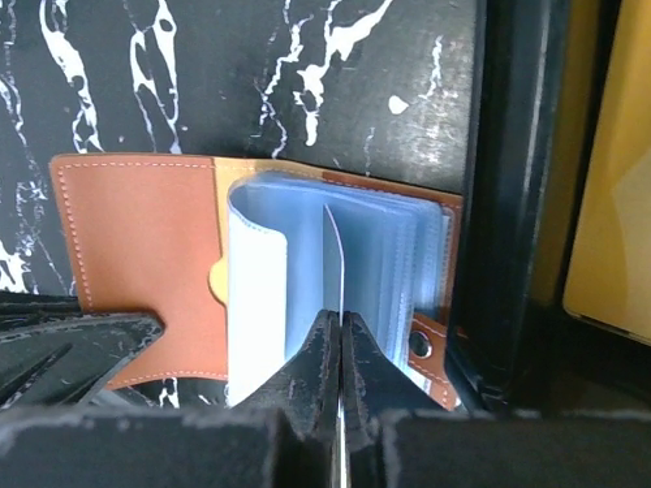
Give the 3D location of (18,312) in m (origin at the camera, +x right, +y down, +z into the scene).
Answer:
(-0.114, 0.026, 0.193)

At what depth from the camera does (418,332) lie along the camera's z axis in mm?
167

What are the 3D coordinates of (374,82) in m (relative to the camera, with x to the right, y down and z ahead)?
(0.015, -0.050, 0.160)

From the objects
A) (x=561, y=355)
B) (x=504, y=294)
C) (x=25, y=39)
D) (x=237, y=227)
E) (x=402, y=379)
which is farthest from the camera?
(x=25, y=39)

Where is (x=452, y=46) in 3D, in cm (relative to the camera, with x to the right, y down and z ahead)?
(3.6, -5.6, 14.4)

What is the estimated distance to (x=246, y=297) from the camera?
180 millimetres

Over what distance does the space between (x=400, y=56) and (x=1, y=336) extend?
162mm

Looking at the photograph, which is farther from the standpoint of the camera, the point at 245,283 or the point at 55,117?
the point at 55,117

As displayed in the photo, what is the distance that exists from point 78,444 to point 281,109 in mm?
159

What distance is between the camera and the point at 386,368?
98mm

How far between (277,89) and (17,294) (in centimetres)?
12.8

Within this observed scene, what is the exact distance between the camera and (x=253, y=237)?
6.64 inches

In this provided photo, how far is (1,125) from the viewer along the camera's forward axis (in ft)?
0.890

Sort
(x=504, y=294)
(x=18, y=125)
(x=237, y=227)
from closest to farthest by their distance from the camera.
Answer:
(x=504, y=294) < (x=237, y=227) < (x=18, y=125)

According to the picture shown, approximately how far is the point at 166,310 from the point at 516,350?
0.149 m

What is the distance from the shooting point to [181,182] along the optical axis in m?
0.191

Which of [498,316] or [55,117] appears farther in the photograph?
[55,117]

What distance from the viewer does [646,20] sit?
0.349ft

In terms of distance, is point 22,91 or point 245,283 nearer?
point 245,283

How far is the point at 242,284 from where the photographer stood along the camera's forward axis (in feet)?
0.585

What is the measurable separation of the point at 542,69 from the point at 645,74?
0.032m

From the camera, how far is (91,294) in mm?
204
